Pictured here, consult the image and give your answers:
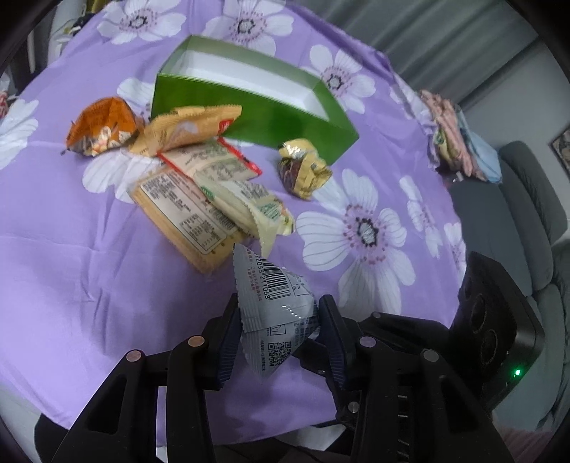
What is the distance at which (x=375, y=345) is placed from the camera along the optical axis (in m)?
0.07

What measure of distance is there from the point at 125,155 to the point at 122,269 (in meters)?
0.12

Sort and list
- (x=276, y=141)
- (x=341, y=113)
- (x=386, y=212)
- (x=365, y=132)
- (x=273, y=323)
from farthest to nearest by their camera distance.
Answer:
(x=365, y=132) → (x=386, y=212) → (x=341, y=113) → (x=276, y=141) → (x=273, y=323)

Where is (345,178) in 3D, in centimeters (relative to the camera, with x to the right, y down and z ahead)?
(10.0, -10.3, 33.3)

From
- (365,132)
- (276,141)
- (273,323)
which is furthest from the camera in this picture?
(365,132)

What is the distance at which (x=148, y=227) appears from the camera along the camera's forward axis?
0.497 ft

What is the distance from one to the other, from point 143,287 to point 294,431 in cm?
16.6

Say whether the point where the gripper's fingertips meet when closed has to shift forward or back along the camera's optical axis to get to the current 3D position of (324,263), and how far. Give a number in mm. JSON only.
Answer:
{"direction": "forward", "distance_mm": 97}

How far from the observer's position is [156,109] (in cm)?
17.5

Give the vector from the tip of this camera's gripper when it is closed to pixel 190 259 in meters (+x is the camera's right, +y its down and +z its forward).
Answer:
(-0.070, -0.022, 0.024)

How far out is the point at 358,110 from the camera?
1.737ft

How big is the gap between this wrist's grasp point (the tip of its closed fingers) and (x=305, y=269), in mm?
85

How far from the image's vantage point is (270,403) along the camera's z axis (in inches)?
5.40

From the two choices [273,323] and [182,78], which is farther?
[182,78]

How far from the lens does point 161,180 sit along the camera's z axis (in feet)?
0.52

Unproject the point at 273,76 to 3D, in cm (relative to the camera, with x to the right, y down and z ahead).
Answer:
(-1.9, -31.7, 32.8)

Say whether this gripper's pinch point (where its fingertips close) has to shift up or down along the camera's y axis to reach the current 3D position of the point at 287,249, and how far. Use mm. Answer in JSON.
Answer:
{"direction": "up", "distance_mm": 29}

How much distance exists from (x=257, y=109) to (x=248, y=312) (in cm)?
21.2

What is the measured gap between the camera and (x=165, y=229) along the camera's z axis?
0.491 ft

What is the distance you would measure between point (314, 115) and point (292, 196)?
0.10 metres

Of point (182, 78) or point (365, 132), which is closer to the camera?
point (182, 78)

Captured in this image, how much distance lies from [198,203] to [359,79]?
62.3 cm

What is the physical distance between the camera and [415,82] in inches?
32.92

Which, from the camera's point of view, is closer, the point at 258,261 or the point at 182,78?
the point at 258,261

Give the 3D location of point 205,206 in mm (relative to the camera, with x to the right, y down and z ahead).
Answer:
(-63, -30, 171)

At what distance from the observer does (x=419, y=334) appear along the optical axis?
5.26 inches

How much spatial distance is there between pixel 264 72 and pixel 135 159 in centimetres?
30.0
